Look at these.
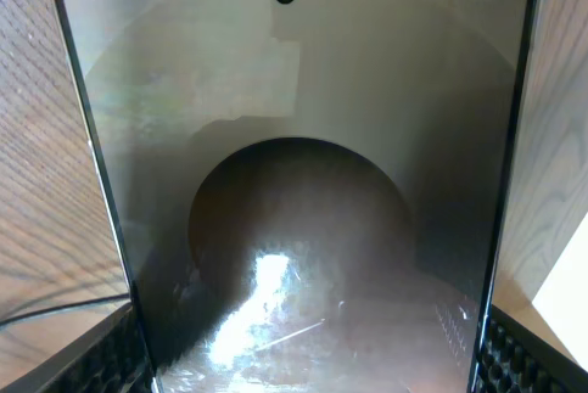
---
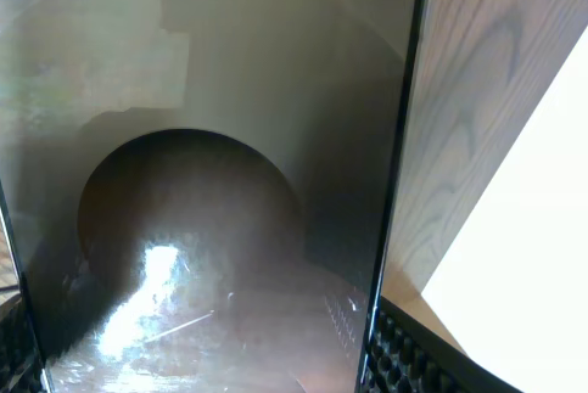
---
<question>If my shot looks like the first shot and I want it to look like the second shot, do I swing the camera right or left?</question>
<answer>right</answer>
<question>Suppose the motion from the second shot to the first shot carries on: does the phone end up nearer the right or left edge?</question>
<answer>right</answer>
